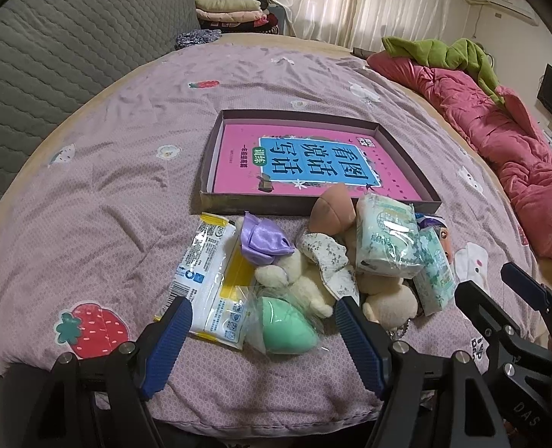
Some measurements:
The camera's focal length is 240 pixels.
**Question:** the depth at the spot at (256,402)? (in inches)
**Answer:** 5.7 in.

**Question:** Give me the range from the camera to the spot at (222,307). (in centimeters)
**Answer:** 17.7 cm.

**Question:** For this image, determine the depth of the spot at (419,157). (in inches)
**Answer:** 15.3 in.

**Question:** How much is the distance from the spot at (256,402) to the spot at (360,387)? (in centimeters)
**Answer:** 8.8 cm.

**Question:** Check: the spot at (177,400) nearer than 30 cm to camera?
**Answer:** Yep.

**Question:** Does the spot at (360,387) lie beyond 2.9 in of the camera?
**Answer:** Yep.

